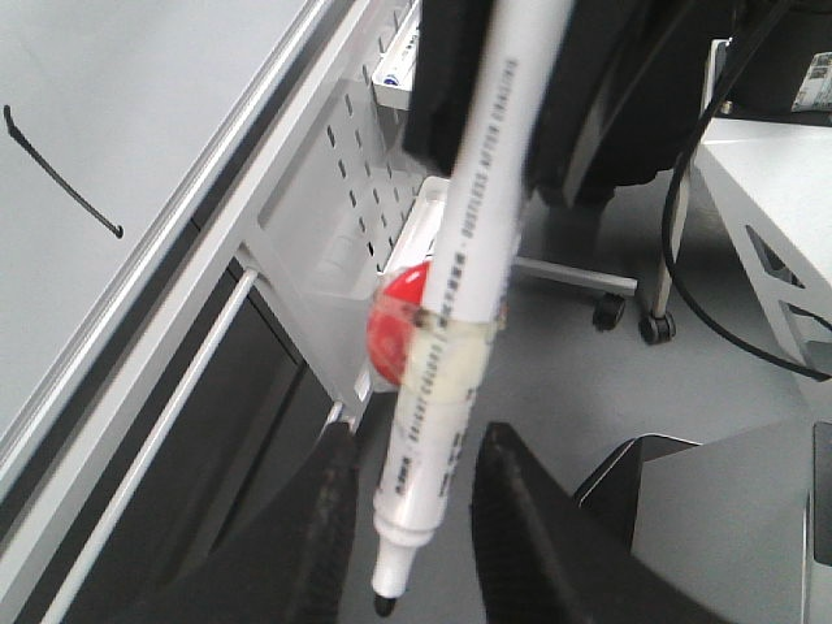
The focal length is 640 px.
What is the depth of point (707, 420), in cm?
112.3
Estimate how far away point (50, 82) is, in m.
0.288
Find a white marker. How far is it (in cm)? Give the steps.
Location: (449, 354)
Opposite edges: (424, 294), (497, 312)
Size in pixels = √((497 - 424)² + (312 - 294)²) = 75 px
Real size ≈ 1.3 cm
Depth = focal length × real size / size in pixels = 640 × 1.3 / 75 = 11.1 cm
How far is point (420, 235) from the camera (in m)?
0.768
